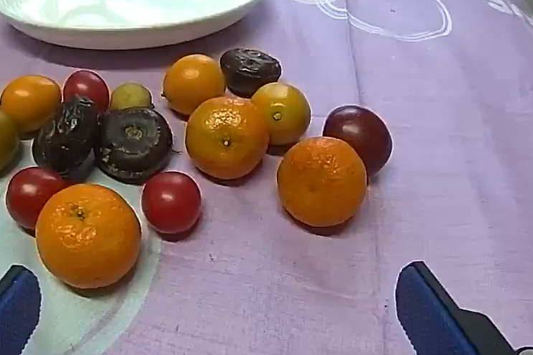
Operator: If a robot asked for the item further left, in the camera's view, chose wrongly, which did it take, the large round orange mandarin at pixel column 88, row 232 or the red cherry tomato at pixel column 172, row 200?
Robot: The red cherry tomato
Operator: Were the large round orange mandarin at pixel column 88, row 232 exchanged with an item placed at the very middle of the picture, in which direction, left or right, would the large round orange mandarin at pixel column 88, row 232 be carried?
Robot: Right
